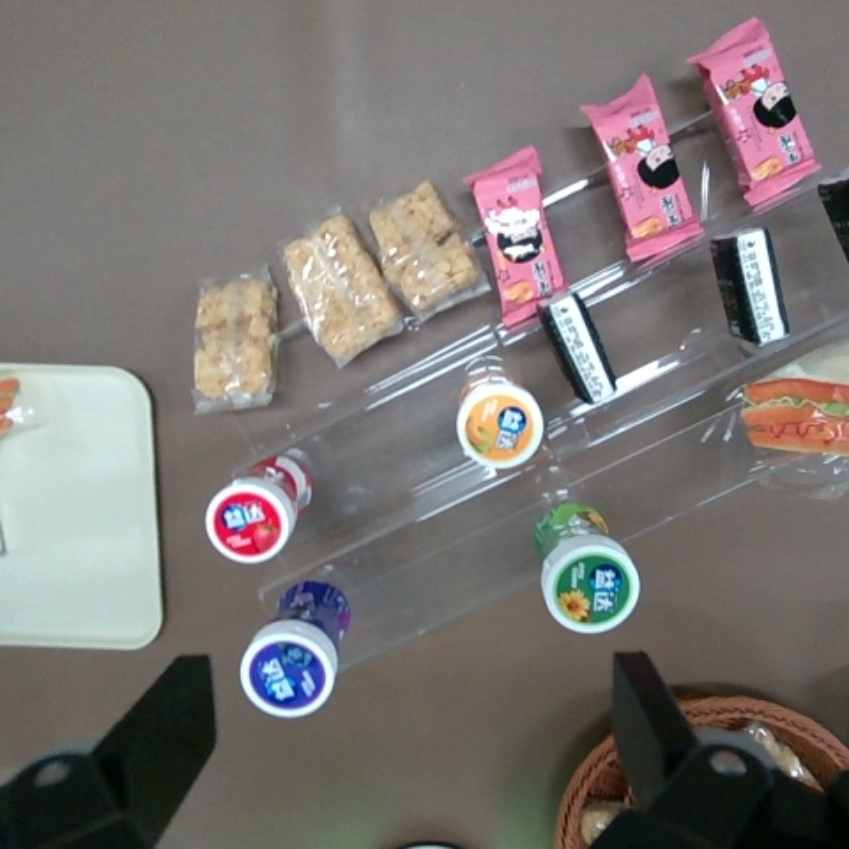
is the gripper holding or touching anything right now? no, the gripper's jaws are open with nothing between them.
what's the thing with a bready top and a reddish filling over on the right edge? it looks like a sandwich in clear wrapping.
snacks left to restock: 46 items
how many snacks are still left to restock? 46 items
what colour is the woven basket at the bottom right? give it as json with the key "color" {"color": "brown"}
Work out how far left or right the green gum located at 591,581 is from the claw. In inches, please. Format: JSON Positive means right. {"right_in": 3.2}
